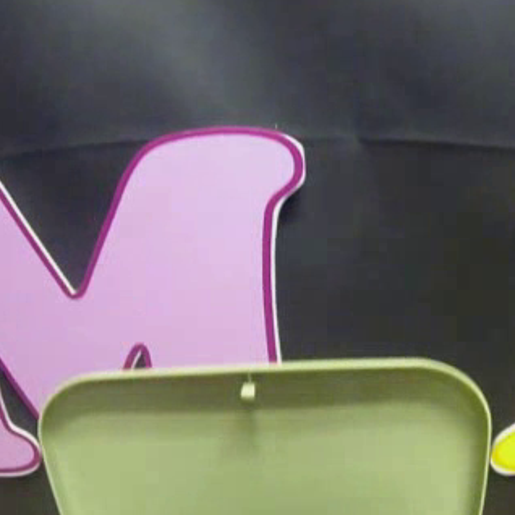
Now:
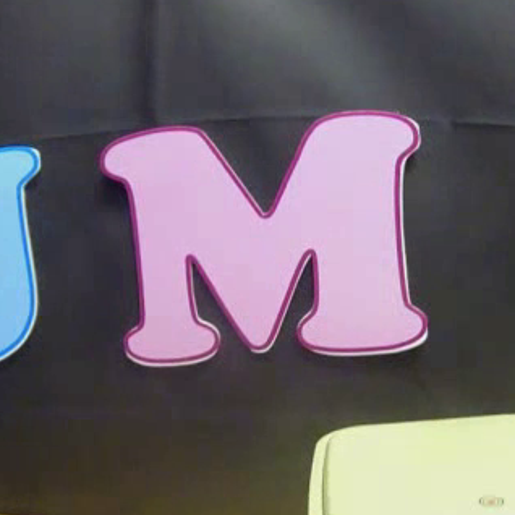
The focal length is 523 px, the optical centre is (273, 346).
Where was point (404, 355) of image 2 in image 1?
hidden
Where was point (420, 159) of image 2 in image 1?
[305, 202]
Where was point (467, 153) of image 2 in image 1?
[388, 188]
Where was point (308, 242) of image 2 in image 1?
[136, 333]
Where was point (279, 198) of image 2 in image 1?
[92, 268]
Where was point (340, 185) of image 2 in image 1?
[181, 246]
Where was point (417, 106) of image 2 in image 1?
[306, 116]
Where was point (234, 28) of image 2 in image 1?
[48, 18]
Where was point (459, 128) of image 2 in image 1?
[374, 149]
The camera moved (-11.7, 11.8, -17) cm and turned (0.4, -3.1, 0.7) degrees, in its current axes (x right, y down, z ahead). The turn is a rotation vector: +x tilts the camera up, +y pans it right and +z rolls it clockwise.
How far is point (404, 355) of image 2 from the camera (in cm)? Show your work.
Match in image 1: hidden, so can't triangulate
Depth ≈ 58.9 cm
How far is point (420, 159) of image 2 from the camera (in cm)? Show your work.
Match in image 1: (305, 202)
Lens distortion: too large to triangulate
Depth ≈ 51.0 cm
